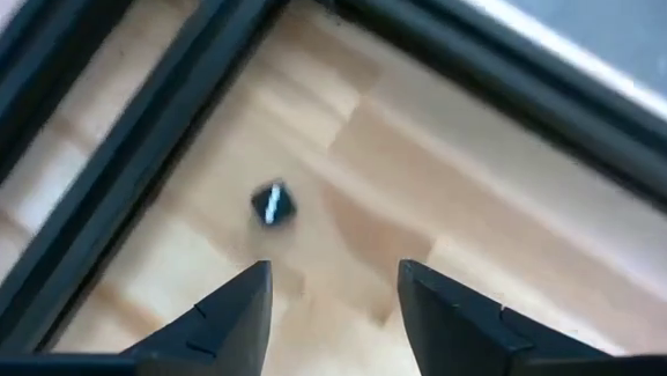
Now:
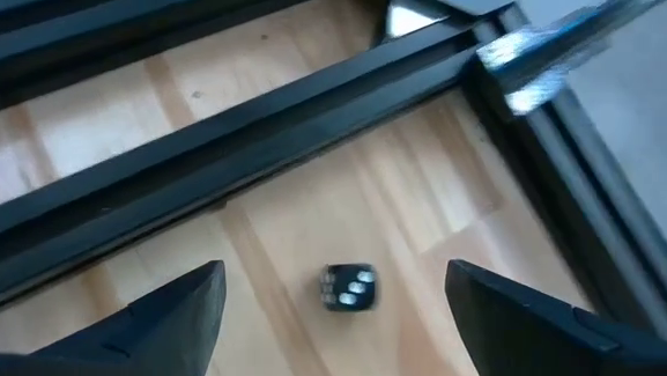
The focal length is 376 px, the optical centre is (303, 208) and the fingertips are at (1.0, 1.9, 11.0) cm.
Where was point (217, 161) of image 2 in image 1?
[125, 168]
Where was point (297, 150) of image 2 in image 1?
[175, 130]
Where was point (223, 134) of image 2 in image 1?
[118, 147]
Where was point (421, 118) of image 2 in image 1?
[278, 39]
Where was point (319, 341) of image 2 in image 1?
[278, 253]
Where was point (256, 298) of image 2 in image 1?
[216, 248]
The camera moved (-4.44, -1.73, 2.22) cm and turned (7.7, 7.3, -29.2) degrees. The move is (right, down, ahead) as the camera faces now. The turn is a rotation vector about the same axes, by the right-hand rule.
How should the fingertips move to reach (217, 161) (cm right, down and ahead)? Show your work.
In image 1: (125, 168)
Lens distortion: small
Corrected for the turn = (125, 168) rotated by (-7.7, -7.3, 29.2) degrees = (102, 118)
Disparity in x = 102 − 217 = -115 px
Pixels from centre = 102 − 303 = -201 px
Depth = (focal length × move right − pixels from centre × move ahead) / disparity = (376 × (-4.44) − (-201) × 2.22) / (-115) = (-1669.44 − (-446.22)) / (-115) = -1223.22 / (-115) = 10.6 cm
Right of the camera = (x − centre x) × depth / focal length = (217 − 303) × 10.6 / 376 = -2.4 cm
Down from the camera = (y − centre y) × depth / focal length = (161 − 208) × 10.6 / 376 = -1.3 cm
From the fingertips = (right, down, depth) − fingertips = (-2.4, -1.3, 10.6) − (1.0, 1.9, 11.0) = (-3.4, -3.2, -0.4) cm
Would the fingertips close on that exact spot? no
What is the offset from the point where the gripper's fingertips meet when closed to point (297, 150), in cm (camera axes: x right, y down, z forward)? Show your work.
In image 1: (175, 130)
Lens distortion: small
Corrected for the turn = (175, 130) rotated by (-7.7, -7.3, 29.2) degrees = (169, 112)
Disparity in x = 169 − 297 = -128 px
Pixels from centre = 169 − 303 = -134 px
Depth = (focal length × move right − pixels from centre × move ahead) / disparity = (376 × (-4.44) − (-134) × 2.22) / (-128) = (-1669.44 − (-297.48)) / (-128) = -1371.96 / (-128) = 10.7 cm
Right of the camera = (x − centre x) × depth / focal length = (297 − 303) × 10.7 / 376 = -0.2 cm
Down from the camera = (y − centre y) × depth / focal length = (150 − 208) × 10.7 / 376 = -1.7 cm
From the fingertips = (right, down, depth) − fingertips = (-0.2, -1.7, 10.7) − (1.0, 1.9, 11.0) = (-1.2, -3.6, -0.3) cm
Would the fingertips close on that exact spot? no
